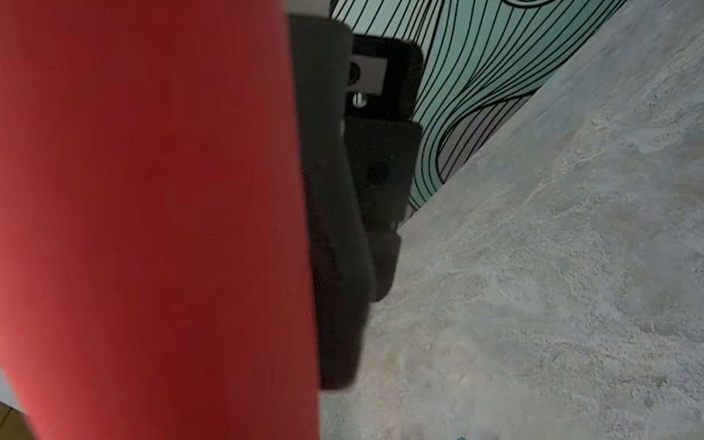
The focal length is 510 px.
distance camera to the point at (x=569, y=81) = 577 millimetres.
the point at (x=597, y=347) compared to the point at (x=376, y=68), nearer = The point at (x=376, y=68).
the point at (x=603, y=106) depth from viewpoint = 510 millimetres.
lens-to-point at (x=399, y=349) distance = 507 millimetres.
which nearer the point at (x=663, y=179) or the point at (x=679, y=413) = The point at (x=679, y=413).
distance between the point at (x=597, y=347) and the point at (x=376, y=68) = 280 millimetres.
